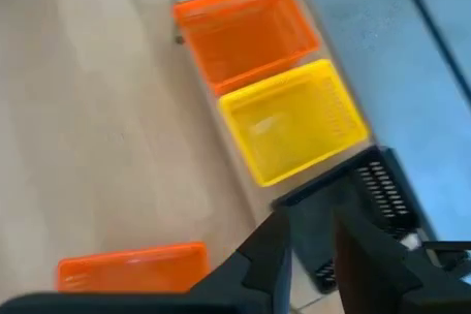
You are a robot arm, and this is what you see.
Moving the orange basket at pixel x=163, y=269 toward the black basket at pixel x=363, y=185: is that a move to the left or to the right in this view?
right
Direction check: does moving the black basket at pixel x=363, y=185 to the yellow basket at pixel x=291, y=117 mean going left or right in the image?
left
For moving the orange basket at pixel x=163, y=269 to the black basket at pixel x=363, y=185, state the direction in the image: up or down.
up
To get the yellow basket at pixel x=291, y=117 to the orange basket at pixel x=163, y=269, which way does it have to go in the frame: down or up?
down
